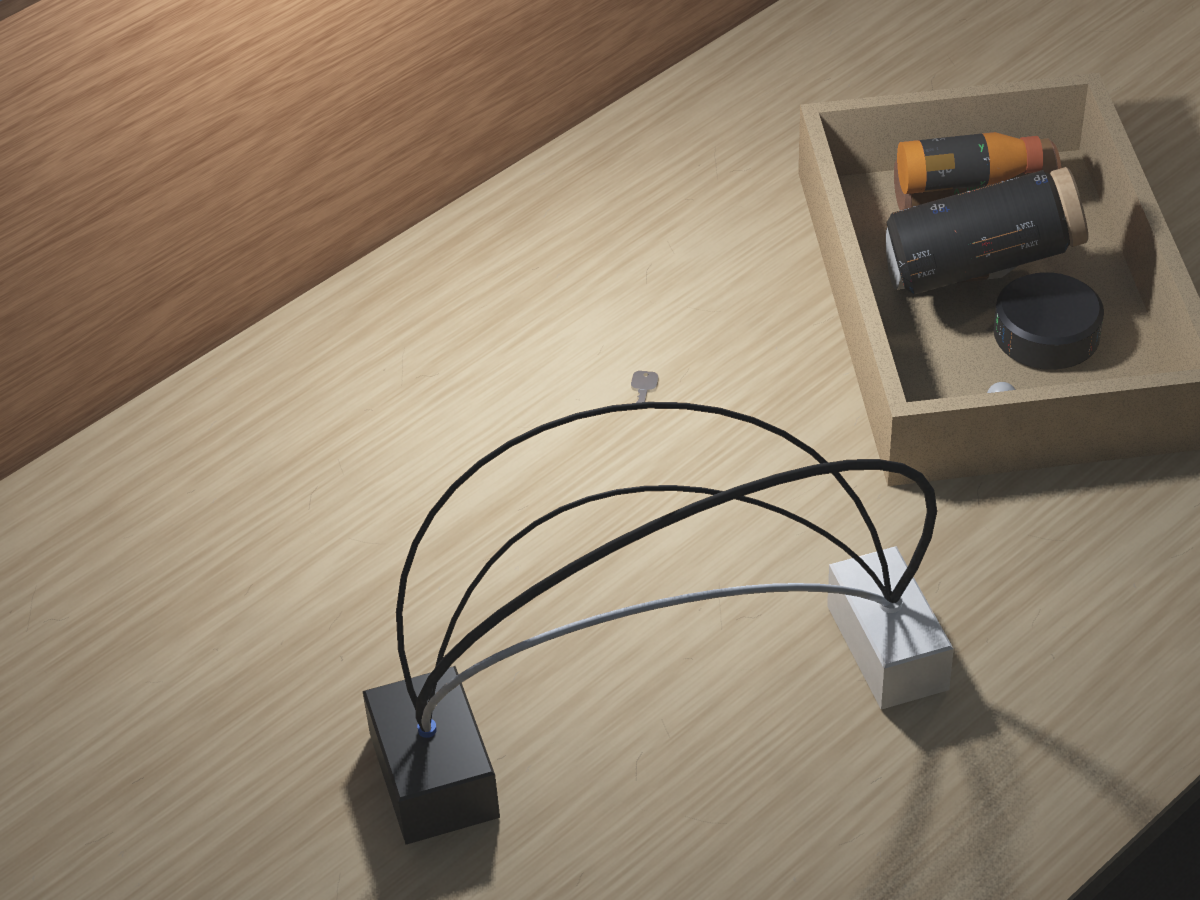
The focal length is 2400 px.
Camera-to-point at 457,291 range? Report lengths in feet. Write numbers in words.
Seven feet.
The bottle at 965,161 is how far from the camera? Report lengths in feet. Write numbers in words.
Six feet.
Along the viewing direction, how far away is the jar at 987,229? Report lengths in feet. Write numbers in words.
Six feet.
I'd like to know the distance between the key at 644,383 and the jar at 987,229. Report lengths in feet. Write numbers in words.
One foot.
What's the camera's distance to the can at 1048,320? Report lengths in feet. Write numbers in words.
Six feet.
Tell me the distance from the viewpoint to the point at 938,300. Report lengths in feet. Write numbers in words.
Six feet.
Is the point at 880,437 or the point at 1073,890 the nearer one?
The point at 1073,890.
